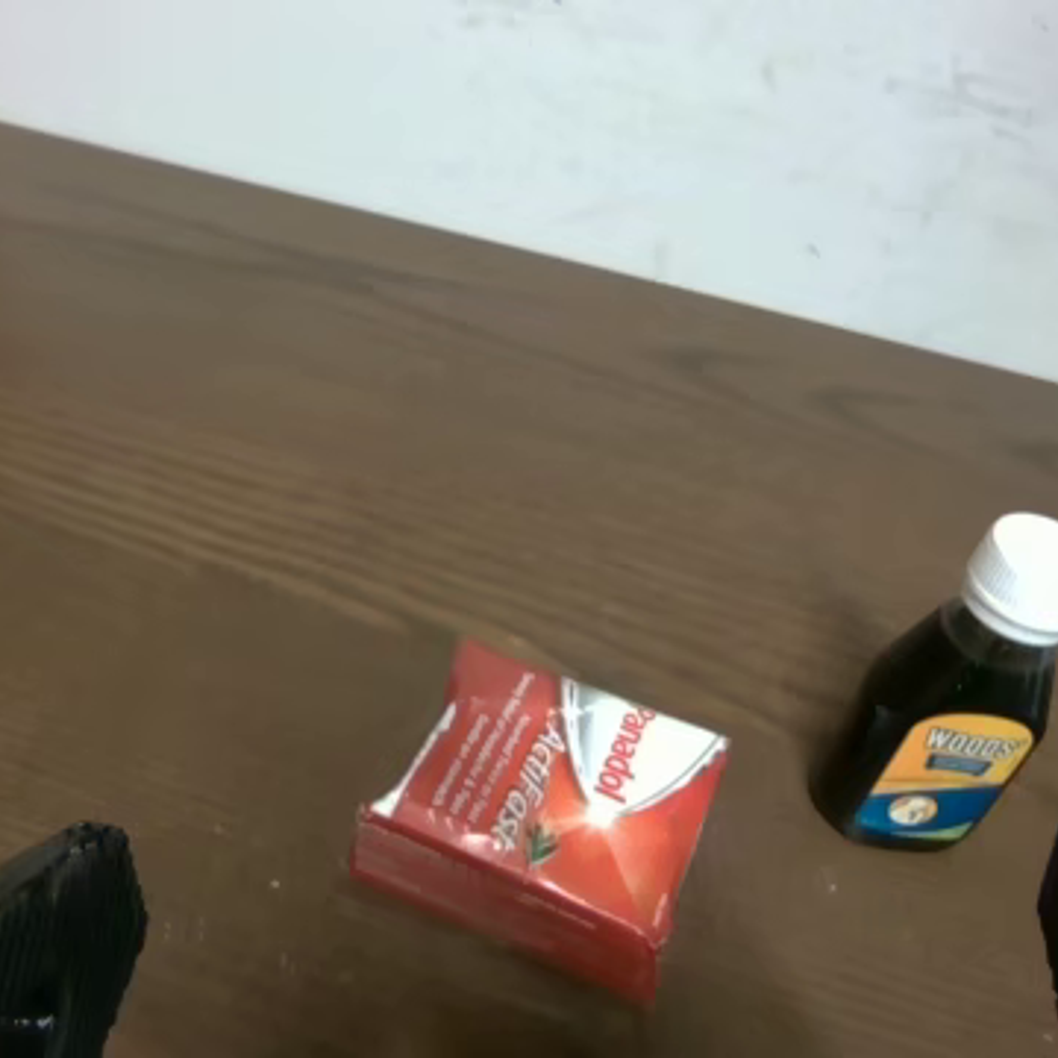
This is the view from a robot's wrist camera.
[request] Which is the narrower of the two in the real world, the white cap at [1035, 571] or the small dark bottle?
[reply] the white cap
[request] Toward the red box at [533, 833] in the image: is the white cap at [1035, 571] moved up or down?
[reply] down
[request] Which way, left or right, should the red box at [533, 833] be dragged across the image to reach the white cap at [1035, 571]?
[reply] right
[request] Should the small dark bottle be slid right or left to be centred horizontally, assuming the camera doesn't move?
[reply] left
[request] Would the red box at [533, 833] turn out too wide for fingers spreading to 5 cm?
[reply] yes
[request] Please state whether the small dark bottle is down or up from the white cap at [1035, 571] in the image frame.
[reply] down
